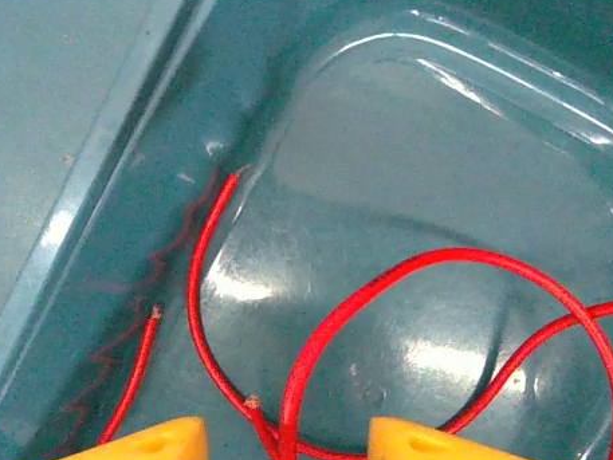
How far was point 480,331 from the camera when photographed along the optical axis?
0.521 feet

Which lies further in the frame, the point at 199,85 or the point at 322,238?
the point at 322,238

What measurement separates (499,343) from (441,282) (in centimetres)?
2.5

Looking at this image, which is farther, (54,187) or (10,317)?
(54,187)

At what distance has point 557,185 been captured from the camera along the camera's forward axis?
158 millimetres

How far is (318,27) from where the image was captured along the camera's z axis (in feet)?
0.47

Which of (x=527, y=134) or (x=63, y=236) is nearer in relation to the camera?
(x=63, y=236)

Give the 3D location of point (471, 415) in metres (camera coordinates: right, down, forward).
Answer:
(0.049, 0.055, 0.157)

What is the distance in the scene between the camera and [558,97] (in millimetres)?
155

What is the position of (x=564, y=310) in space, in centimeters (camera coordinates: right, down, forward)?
(7.6, 2.4, 15.8)

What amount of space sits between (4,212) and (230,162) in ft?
0.25

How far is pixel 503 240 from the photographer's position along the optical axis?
159mm

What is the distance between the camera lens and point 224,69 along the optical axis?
117mm

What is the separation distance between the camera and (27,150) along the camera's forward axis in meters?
0.16

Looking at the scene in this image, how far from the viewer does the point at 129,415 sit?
0.16 metres

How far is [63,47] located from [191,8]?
0.09 m

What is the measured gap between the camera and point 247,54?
123 mm

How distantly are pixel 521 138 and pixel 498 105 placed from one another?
1.2 cm

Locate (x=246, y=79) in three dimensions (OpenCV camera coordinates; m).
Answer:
(-0.015, -0.037, 0.130)

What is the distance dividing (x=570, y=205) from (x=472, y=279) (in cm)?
3.6

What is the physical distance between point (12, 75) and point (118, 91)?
9.3 cm
